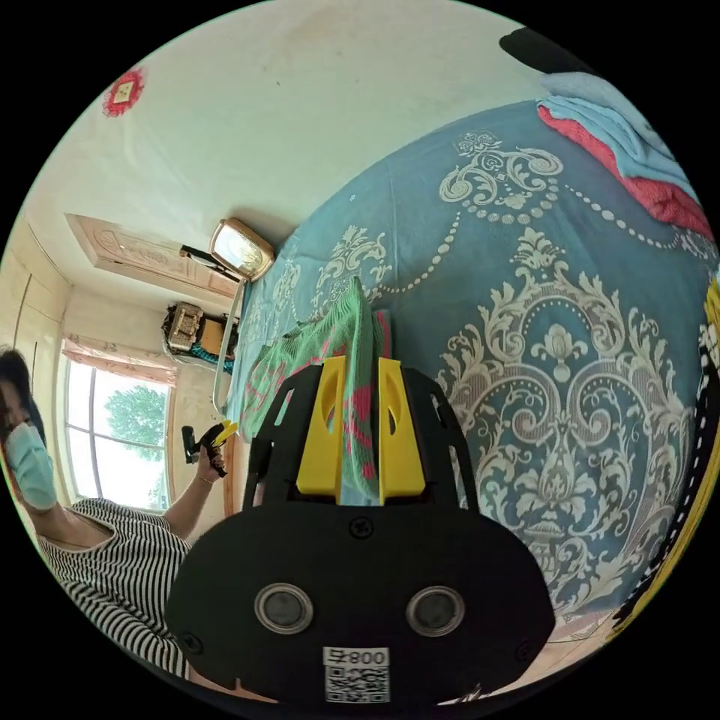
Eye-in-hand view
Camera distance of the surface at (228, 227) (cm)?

86.6 cm, roughly.

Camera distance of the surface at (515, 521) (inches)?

Somewhere near 6.6 in.

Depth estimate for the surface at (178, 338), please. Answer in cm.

Looks like 208.3 cm.

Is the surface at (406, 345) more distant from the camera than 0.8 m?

no

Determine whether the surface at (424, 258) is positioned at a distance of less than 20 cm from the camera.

no

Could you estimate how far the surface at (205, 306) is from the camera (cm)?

Looks like 225.9 cm.

